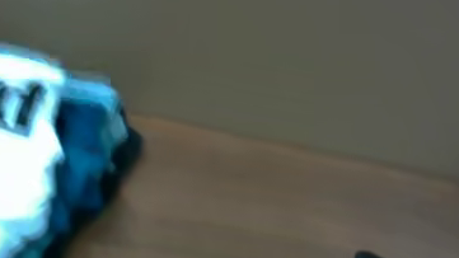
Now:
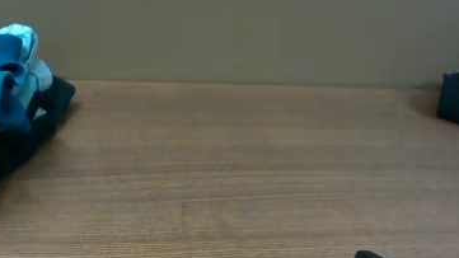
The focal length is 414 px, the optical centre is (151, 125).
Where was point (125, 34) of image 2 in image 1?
[202, 89]
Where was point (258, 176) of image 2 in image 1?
out of view
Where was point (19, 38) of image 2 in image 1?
[104, 106]
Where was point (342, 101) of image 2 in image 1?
[399, 192]
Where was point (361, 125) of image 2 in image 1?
[409, 230]
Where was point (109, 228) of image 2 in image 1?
out of view
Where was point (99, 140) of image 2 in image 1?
[158, 205]
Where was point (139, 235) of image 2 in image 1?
out of view
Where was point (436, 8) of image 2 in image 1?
out of view
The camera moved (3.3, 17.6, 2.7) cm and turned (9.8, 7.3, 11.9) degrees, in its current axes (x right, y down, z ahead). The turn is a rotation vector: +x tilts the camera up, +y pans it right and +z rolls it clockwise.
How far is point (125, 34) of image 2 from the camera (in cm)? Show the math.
Same point in image 1: (202, 89)
Lens distortion: small
With the camera's turn undone = (202, 89) rotated by (-9.8, -7.3, -11.9) degrees = (148, 155)
Disparity in y = 155 - 34 = 121 px
Pixels from centre = 155 - 125 = 30 px
Depth = (focal length * move down - pixels from centre * move ahead) / disparity = (414 * 17.6 - 30 * 2.7) / 121 = (7286.4 - 81) / 121 = 7205.4 / 121 = 59.5 cm
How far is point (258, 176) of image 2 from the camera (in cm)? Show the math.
Same point in image 1: out of view, so can't triangulate
Depth by eye: about 43.6 cm
